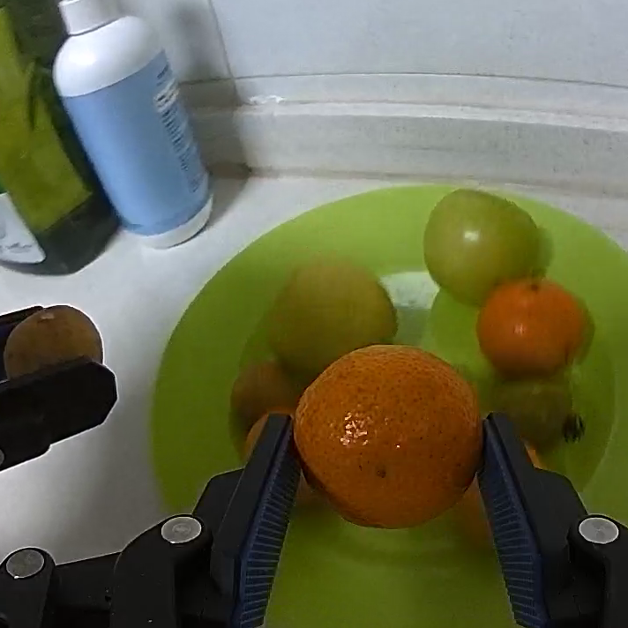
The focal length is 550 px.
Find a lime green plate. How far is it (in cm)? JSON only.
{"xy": [382, 594], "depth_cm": 15.6}
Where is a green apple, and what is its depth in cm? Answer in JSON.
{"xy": [480, 241], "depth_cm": 21.6}
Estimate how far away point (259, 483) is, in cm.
9.1
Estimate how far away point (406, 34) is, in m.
0.27
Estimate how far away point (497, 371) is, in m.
0.21
